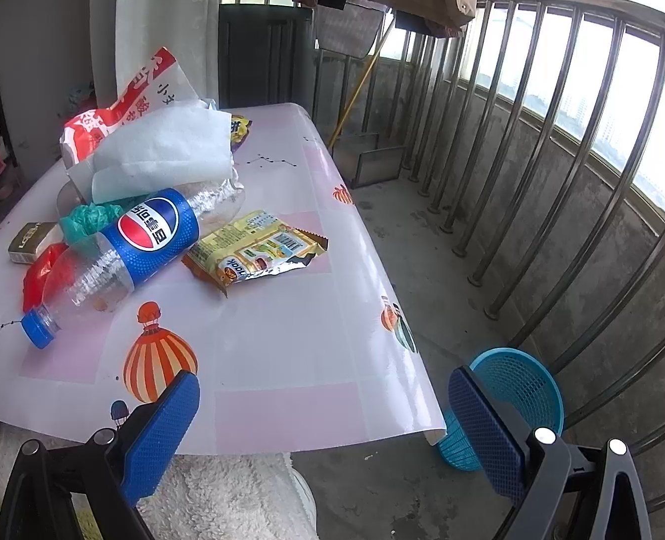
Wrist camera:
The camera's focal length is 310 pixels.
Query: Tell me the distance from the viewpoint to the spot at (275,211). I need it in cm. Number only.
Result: 34.1
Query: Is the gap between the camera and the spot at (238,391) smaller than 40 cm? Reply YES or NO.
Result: YES.
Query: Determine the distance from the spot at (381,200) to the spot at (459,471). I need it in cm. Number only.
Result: 113.0
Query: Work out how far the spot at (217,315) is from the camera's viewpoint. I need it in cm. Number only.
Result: 23.3
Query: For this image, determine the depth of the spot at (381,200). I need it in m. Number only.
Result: 1.364
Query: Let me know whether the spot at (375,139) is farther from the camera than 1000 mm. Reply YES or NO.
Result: YES.
